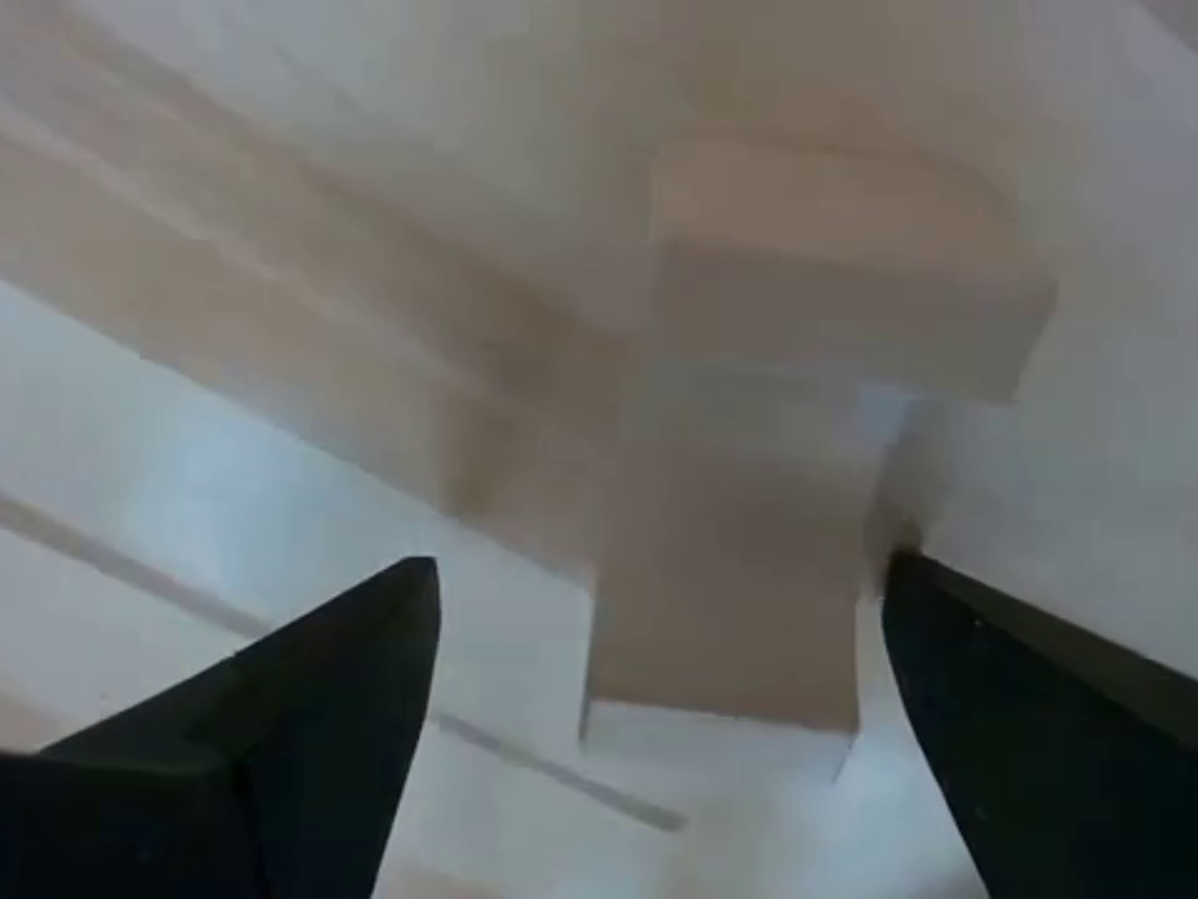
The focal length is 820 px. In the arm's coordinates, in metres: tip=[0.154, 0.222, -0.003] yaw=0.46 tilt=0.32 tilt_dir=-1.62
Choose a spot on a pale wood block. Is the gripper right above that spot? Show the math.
Pale wood block: at (779, 475)
Where the gripper would land: (666, 591)
Error right in the image ≈ 0.013 m
Error up in the image ≈ 0.015 m
Image right, in the arm's axes = (cos(yaw), sin(yaw)) = (cos(0.46), sin(0.46)) = (0.896, 0.444)
Image up, in the arm's axes = (-sin(yaw), cos(yaw)) = (-0.444, 0.896)
Move = error right × image right + error up × image up = 0.013 × (0.896, 0.444) + 0.015 × (-0.444, 0.896) = (0.005, 0.019) m
New position = tip + move = (0.154, 0.222) + (0.005, 0.019) = (0.159, 0.241) m
Distance to move = √(0.005² + 0.019²) = 0.01965 m
Lined up (within 0.02 m)? 0.01965 < 0.02, so yes
